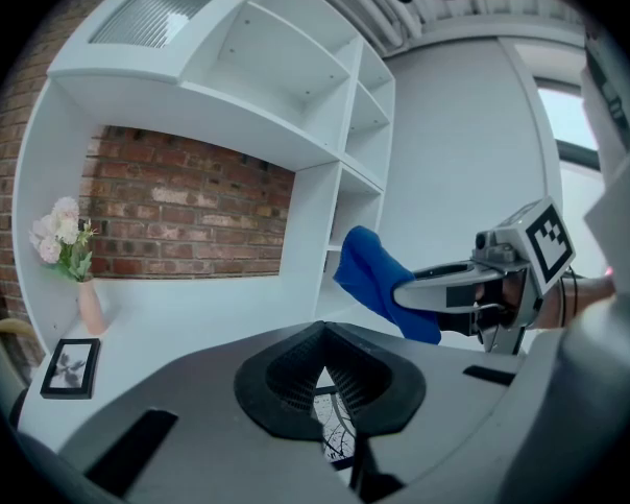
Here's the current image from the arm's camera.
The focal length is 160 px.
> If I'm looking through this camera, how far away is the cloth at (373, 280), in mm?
156 mm
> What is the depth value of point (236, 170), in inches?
19.2 in
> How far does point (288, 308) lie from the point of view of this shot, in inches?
21.4 in
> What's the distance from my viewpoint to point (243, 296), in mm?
537 mm
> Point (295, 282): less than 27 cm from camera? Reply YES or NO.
NO
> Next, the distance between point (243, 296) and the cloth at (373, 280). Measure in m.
0.517 m
